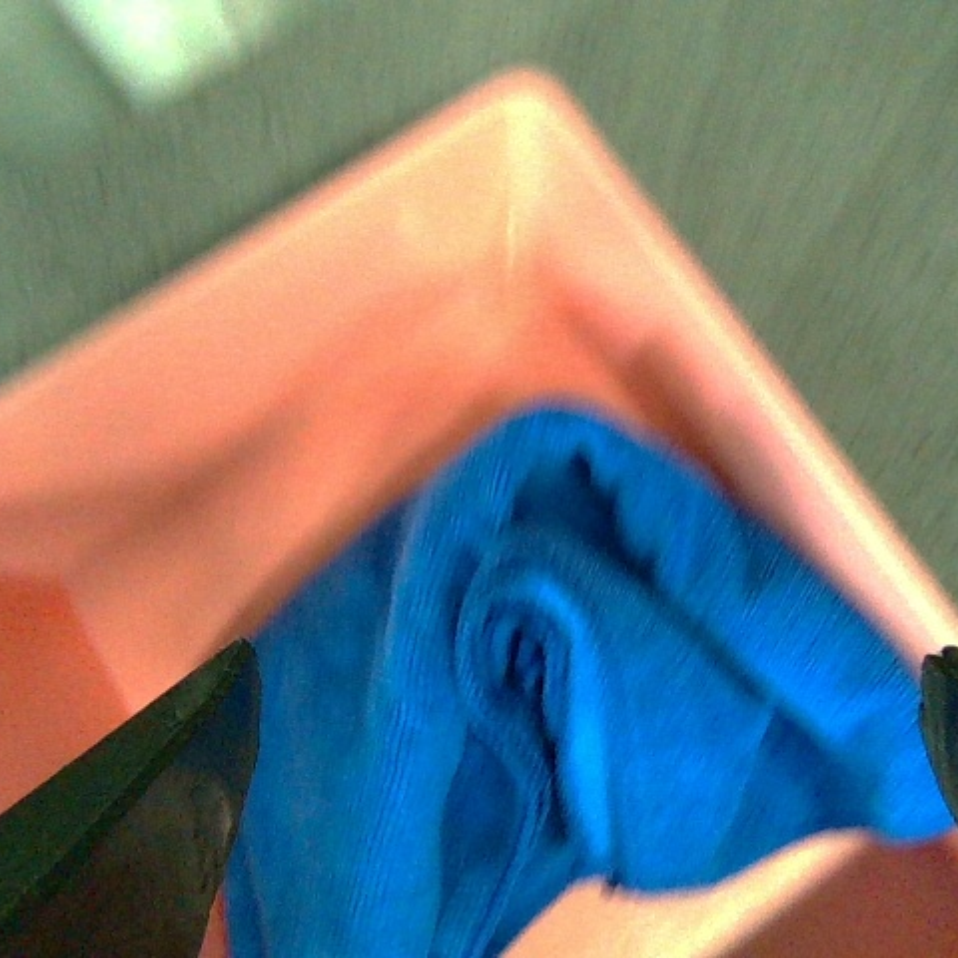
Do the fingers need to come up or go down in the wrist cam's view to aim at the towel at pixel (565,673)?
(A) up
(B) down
B
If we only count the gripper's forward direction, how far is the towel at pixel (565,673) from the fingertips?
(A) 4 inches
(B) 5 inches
A
